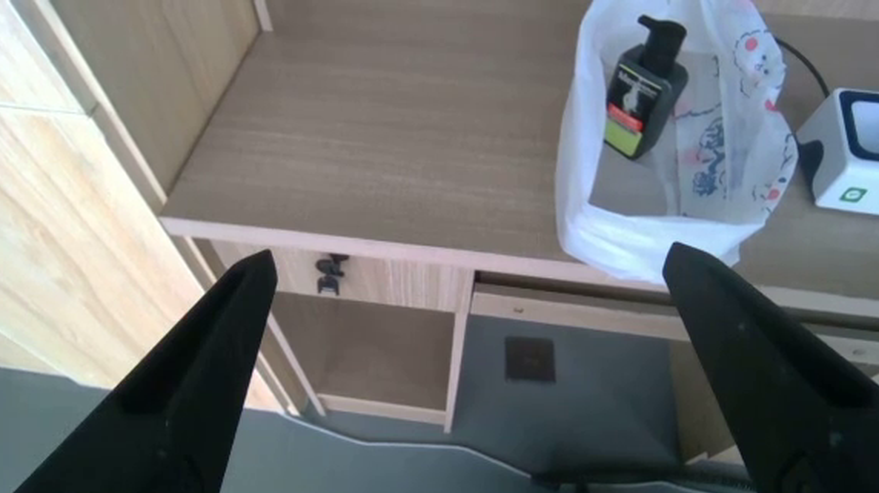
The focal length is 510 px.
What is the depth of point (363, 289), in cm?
55.6
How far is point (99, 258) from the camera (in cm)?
57.6
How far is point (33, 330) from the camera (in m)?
0.814
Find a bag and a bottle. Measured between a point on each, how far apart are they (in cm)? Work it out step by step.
Bag: pixel (695, 197), depth: about 48.3 cm
Bottle: pixel (647, 83), depth: about 45.8 cm
Difference in the image plane: about 11.5 cm
Depth difference = 48.3 - 45.8 = 2.5 cm
Straight-line distance = sqrt(difference in the image plane^2 + depth difference^2) = sqrt(11.5^2 + 2.5^2) = 11.8 cm
